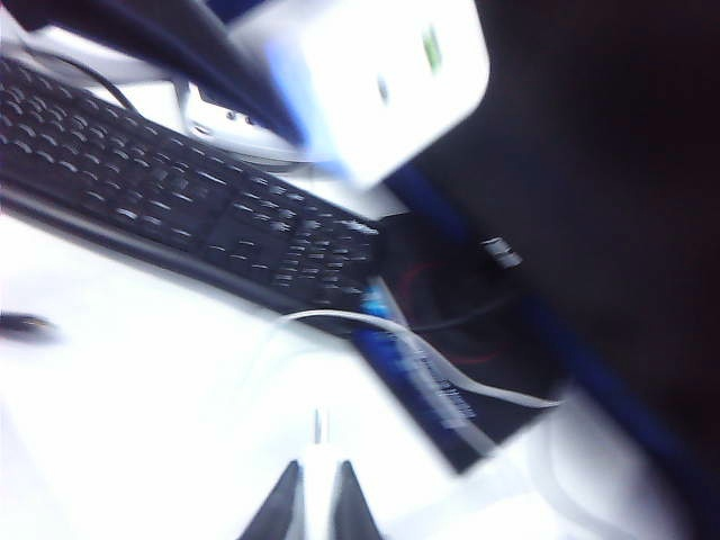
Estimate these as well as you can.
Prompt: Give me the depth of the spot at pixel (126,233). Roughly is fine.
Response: 411mm

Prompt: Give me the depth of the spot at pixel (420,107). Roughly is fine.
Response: 119mm

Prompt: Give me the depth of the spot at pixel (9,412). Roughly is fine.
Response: 327mm

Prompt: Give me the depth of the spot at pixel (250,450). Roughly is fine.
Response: 374mm

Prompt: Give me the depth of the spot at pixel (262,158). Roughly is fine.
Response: 548mm

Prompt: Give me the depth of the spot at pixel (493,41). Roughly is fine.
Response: 356mm

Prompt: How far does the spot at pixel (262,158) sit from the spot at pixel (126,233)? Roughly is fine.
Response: 183mm

